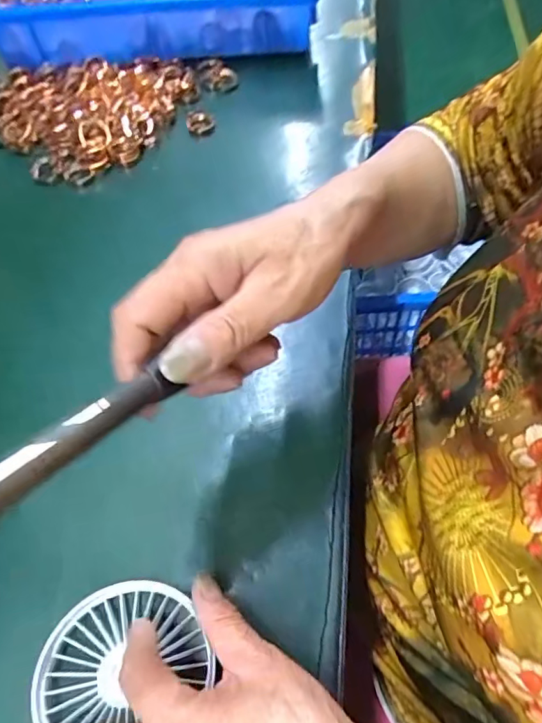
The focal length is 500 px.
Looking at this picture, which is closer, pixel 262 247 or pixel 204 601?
pixel 262 247

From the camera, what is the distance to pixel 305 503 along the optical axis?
298 mm

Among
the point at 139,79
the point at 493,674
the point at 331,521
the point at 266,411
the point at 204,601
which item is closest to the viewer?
the point at 493,674

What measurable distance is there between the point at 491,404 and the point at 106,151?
1.398 ft

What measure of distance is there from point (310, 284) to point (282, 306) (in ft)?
0.056

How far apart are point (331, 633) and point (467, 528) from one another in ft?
0.358

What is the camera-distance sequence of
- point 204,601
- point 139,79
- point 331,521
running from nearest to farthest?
point 204,601 < point 331,521 < point 139,79

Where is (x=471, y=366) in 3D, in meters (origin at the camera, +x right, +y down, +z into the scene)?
(0.101, 0.004, 0.244)

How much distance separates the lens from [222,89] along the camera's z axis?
0.572 metres

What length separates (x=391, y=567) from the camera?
316 mm

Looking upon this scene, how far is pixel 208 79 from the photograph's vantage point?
1.889ft

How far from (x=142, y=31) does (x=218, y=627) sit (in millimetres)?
586

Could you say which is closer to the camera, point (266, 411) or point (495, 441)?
point (495, 441)

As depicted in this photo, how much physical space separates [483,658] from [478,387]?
0.120m

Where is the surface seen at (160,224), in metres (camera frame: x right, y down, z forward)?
(-0.109, -0.134, 0.529)

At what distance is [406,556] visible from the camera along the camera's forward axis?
0.299 meters

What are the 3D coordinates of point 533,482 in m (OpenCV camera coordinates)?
(0.107, 0.050, 0.192)

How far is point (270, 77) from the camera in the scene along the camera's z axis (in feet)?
1.897

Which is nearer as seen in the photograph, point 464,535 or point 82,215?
point 464,535

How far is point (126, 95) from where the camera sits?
541 millimetres

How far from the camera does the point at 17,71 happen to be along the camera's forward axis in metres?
0.575

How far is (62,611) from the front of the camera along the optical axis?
30.5 cm

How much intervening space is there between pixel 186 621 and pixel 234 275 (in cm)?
18.6
